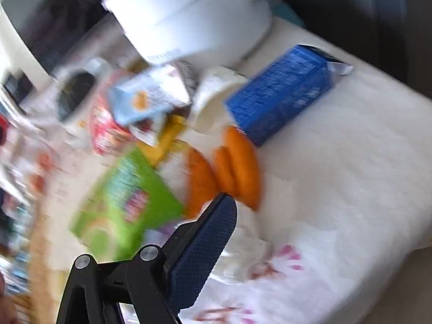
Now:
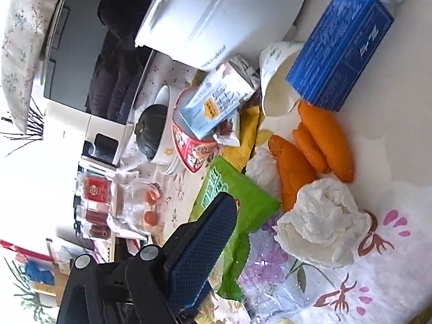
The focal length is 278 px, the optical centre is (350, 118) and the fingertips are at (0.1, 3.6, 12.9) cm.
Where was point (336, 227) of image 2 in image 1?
[235, 246]
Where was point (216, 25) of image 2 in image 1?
[182, 26]
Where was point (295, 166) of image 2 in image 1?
[207, 182]
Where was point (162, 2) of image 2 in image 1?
out of view
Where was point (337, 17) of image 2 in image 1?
[288, 67]
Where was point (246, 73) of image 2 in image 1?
[186, 82]
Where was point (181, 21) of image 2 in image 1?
[156, 6]
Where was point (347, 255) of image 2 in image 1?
[240, 274]
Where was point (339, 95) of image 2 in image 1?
[265, 134]
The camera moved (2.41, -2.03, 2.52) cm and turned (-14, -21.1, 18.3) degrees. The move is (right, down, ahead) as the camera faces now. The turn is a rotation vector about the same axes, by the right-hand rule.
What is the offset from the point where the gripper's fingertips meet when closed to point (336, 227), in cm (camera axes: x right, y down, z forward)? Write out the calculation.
Same point in image 1: (235, 246)
Lens distortion: too large to triangulate
Depth ≈ 18.7 cm
Right of the camera ≈ -1.0 cm
Down from the camera ≈ 7.8 cm
From the fingertips = (right, down, depth) - fingertips = (-1.0, 7.8, 18.7) - (0.1, 3.6, 12.9) = (-1.1, 4.2, 5.8) cm
Between the fingers? no
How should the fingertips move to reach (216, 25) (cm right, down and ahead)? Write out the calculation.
Same point in image 1: (182, 26)
Lens distortion: too large to triangulate
Depth ≈ 28.1 cm
Right of the camera ≈ -15.4 cm
Down from the camera ≈ -10.7 cm
From the fingertips = (right, down, depth) - fingertips = (-15.4, -10.7, 28.1) - (0.1, 3.6, 12.9) = (-15.5, -14.3, 15.2) cm
Between the fingers? no
